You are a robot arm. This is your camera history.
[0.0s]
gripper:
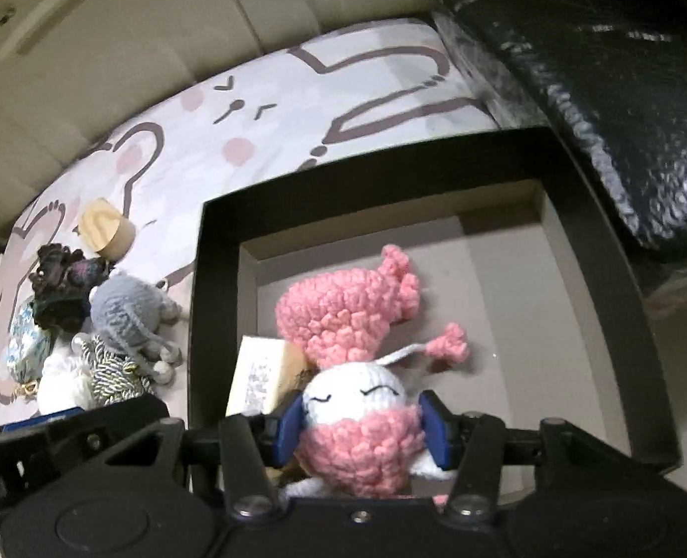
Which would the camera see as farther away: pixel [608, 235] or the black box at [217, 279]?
The black box at [217, 279]
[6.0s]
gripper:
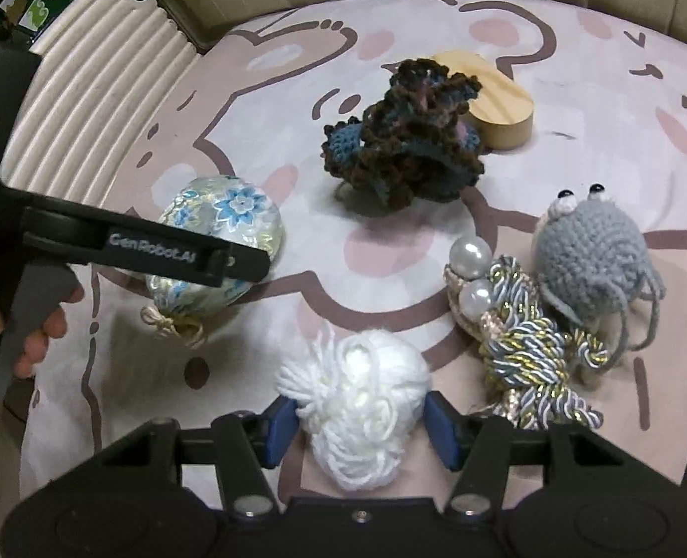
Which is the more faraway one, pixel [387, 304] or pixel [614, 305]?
Pixel [387, 304]
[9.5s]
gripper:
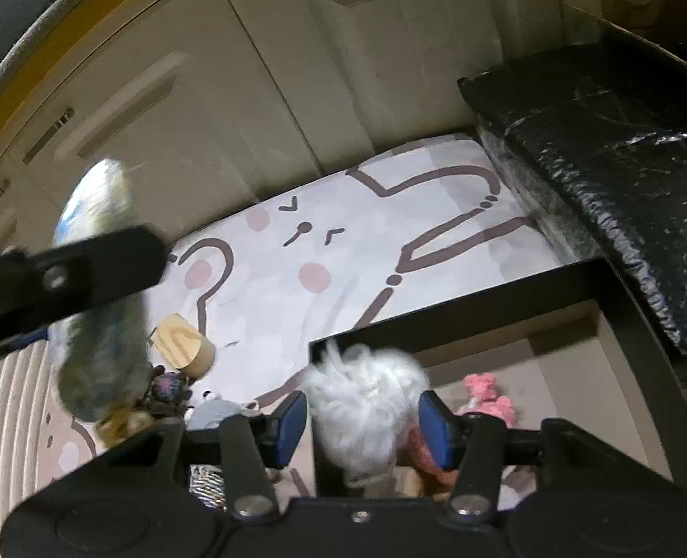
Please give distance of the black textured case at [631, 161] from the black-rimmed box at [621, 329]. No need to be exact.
13 cm
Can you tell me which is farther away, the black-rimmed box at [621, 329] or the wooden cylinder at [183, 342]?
The wooden cylinder
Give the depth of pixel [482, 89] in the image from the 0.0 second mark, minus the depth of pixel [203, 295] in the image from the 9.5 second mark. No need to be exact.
-16 cm
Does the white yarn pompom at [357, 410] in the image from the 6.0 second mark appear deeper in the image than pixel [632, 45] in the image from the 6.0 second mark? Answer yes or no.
No
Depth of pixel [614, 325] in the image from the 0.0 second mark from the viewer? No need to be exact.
14 cm
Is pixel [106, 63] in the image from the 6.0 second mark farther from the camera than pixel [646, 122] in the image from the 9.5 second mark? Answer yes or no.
Yes
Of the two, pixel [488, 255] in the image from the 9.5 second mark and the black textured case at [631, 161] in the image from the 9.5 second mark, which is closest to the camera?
The black textured case at [631, 161] in the image from the 9.5 second mark
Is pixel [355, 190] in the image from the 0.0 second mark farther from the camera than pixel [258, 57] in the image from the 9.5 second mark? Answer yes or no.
No
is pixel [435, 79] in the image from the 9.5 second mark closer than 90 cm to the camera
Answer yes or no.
Yes
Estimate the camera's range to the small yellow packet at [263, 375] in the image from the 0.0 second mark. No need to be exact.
16 cm
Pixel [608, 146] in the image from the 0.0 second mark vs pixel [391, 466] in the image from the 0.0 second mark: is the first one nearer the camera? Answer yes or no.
No
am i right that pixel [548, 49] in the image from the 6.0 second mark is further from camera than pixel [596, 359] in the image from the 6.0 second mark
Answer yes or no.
Yes
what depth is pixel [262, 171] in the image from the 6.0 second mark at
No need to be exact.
26 cm
